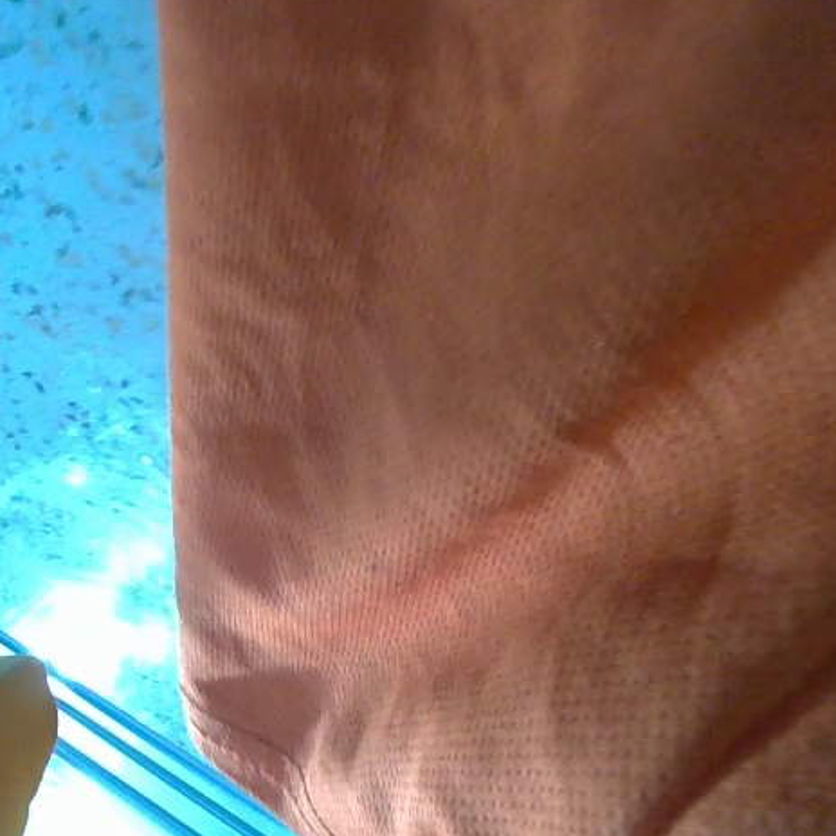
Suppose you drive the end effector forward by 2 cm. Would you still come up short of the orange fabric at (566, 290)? no
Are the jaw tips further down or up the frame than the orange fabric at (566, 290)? The jaw tips are further down in the frame.
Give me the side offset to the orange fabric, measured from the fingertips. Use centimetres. Just about 1.8 cm to the right.
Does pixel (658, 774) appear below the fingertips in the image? Yes.
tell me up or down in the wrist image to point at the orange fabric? It's up.
